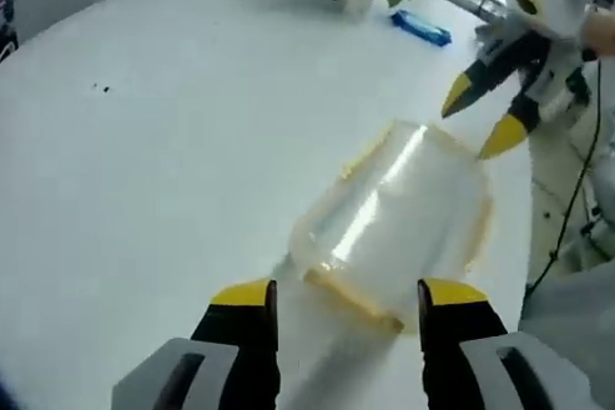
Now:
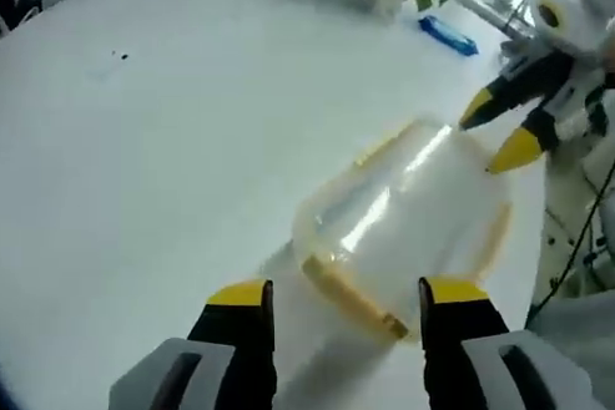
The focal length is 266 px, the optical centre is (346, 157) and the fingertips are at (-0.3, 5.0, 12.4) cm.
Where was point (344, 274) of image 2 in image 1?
[341, 281]
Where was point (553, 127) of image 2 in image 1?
[537, 111]
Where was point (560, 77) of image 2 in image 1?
[538, 59]
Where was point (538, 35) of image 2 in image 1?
[511, 15]
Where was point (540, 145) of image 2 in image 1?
[526, 129]
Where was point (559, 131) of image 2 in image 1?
[543, 114]
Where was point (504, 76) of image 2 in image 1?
[481, 60]
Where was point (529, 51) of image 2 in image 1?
[504, 33]
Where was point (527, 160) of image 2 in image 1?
[513, 143]
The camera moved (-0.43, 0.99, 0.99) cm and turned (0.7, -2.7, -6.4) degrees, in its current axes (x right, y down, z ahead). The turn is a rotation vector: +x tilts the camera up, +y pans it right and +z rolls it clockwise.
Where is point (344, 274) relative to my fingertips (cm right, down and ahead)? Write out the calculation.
Same point in image 1: (341, 281)
Lens distortion: small
Corrected for the turn = (341, 281) rotated by (-0.7, 2.7, 6.4) degrees = (339, 284)
Parallax in y = 284 - 274 = 10 px
Pixels from centre = 284 - 157 = 127 px
Depth = (focal length * move down - pixels from centre * move ahead) / parallax = (266 * 0.99 - 127 * 0.99) / 10 = (263.34 - 125.73) / 10 = 137.61 / 10 = 13.8 cm
Right of the camera ~ -0.1 cm
Down from the camera ~ 6.5 cm
Offset = (right, down, depth) - fingertips = (-0.1, 6.5, 13.8) - (-0.3, 5.0, 12.4) = (0.2, 1.5, 1.4) cm
Between the fingers? maybe
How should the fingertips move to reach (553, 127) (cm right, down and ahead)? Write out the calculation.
Same point in image 1: (537, 111)
Lens distortion: too large to triangulate
Estimated depth ~ 15.9 cm
Right of the camera ~ 16.1 cm
Down from the camera ~ -2.3 cm
Offset = (right, down, depth) - fingertips = (16.1, -2.3, 15.9) - (-0.3, 5.0, 12.4) = (16.4, -7.3, 3.5) cm
Between the fingers? no
